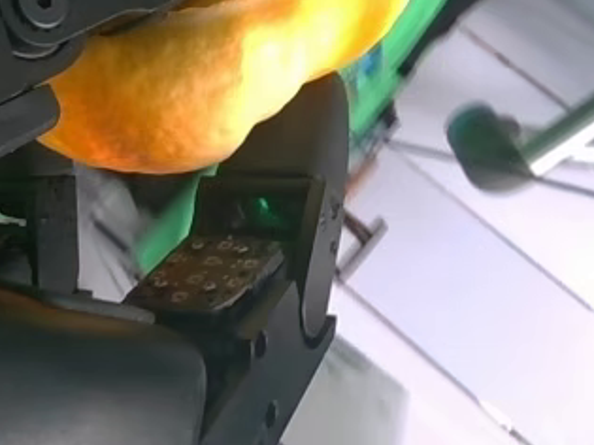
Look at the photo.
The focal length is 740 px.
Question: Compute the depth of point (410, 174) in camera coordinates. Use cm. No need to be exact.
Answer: Around 223 centimetres

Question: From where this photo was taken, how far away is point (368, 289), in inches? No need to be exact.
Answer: Around 90 inches

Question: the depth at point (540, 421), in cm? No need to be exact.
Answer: Around 226 centimetres

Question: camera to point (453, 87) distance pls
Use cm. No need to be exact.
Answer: Around 207 centimetres

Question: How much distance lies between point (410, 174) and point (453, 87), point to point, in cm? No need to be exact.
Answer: Around 30 centimetres

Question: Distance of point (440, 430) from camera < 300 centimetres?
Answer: Yes

